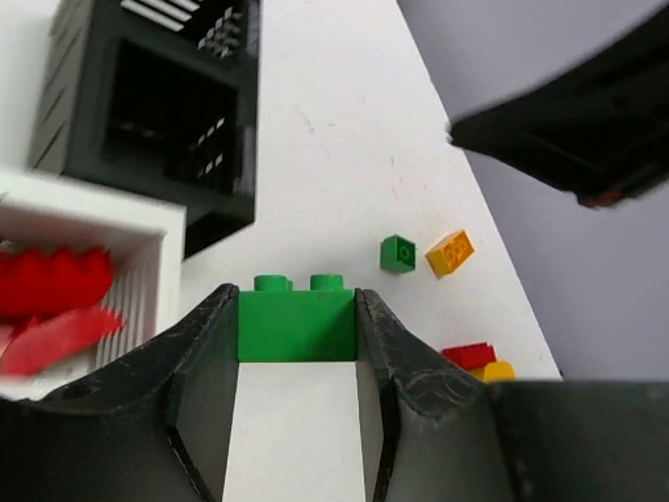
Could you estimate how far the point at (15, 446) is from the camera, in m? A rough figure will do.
Looks like 0.04 meters.

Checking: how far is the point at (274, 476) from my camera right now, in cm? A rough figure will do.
Depth: 41 centimeters.

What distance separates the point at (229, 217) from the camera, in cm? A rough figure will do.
Somewhere near 29 centimeters.

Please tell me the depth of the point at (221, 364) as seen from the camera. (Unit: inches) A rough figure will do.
The depth is 4 inches.

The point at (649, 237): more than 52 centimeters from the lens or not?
Yes.

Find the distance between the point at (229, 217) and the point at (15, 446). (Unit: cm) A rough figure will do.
I'd say 26 centimeters.

